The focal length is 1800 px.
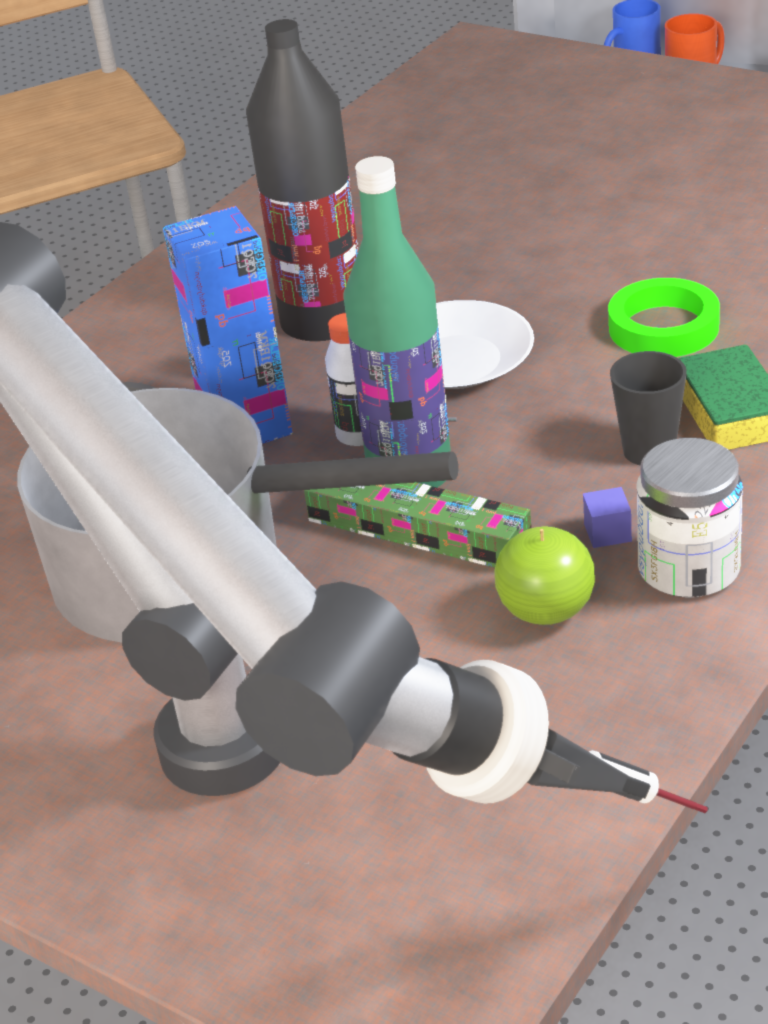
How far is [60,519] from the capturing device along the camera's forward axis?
5.070 ft

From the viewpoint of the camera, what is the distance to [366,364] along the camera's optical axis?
150.1cm

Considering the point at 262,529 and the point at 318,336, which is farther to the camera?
the point at 318,336

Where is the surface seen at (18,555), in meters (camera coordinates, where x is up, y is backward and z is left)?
(-0.038, -1.565, 0.318)

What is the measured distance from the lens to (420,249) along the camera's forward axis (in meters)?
1.909

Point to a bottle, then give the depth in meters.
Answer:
(302, 185), 1.681 meters

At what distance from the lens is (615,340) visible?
68.07 inches

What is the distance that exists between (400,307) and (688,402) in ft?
1.038

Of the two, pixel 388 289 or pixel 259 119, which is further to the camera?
pixel 259 119

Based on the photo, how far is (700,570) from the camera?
140.9 centimetres

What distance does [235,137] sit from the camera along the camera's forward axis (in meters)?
4.181

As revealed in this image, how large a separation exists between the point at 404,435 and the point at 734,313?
1.342 feet

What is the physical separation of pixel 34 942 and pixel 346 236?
30.65 inches

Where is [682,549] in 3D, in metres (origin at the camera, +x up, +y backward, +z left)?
(-0.029, -1.397, -0.232)

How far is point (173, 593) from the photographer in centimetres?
123.1

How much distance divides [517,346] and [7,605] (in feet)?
1.781

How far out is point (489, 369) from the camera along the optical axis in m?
1.710

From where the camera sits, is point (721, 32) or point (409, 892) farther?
point (721, 32)
